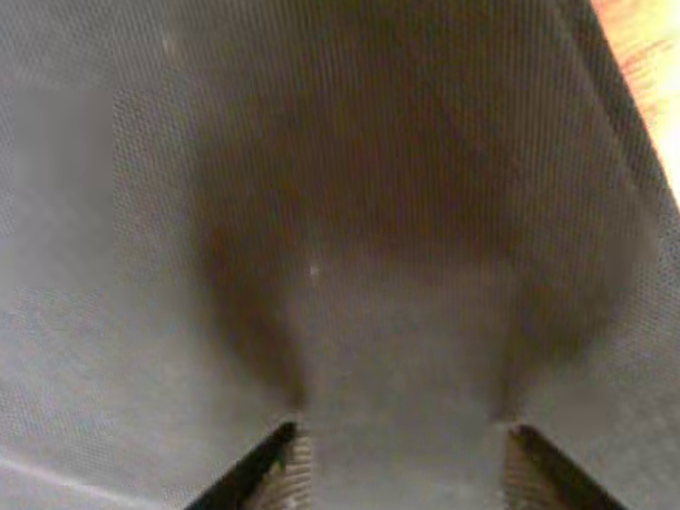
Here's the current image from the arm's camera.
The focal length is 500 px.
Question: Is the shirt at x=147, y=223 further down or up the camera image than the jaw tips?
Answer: up

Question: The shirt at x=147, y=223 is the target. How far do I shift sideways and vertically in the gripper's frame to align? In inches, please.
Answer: 1.8 to the left, 1.6 up

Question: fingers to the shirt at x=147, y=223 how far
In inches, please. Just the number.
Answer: 2.5

